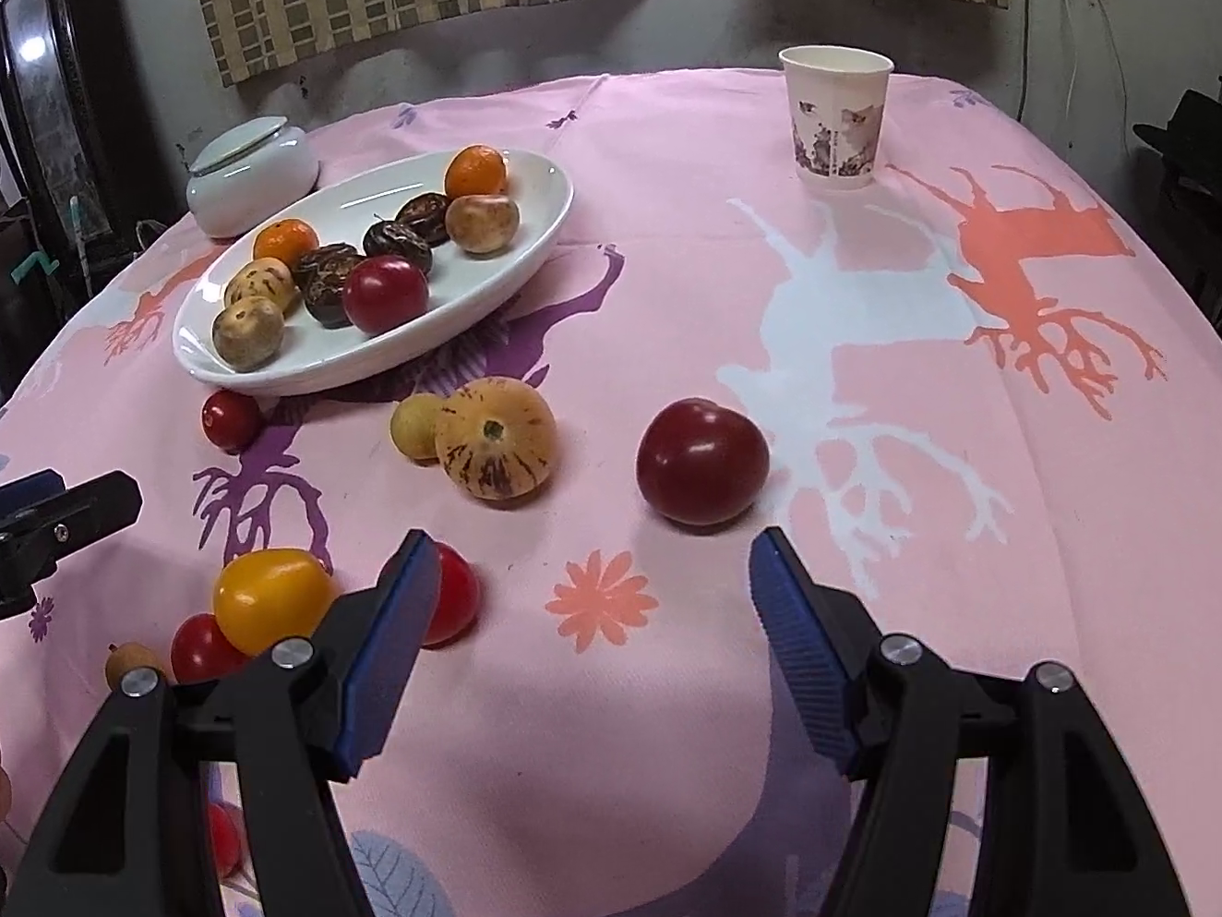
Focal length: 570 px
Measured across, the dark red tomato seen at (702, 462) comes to four centimetres.
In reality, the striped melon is four centimetres wide.
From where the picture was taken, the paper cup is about twenty-eight centimetres away.
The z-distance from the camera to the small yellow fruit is twenty centimetres.
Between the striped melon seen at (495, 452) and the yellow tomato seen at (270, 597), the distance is nine centimetres.
